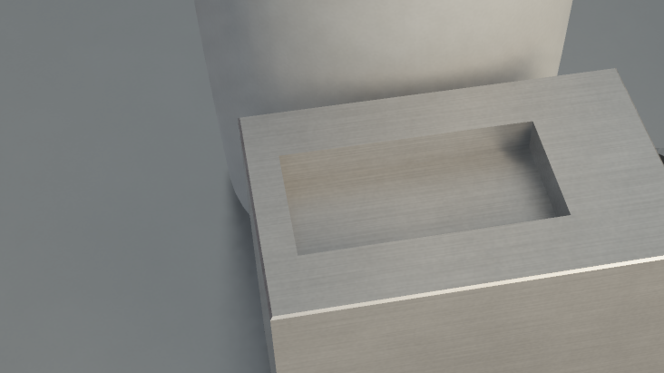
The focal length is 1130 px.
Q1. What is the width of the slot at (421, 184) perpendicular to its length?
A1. ~2.7 cm

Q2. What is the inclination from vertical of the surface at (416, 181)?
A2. ~90 degrees

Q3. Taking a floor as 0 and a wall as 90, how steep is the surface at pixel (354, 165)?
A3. ~90 degrees

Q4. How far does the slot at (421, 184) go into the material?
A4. ~0.8 cm

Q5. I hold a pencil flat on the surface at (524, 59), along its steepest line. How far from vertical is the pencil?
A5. ~2 degrees

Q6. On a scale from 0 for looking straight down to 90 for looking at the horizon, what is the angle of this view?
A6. ~42 degrees

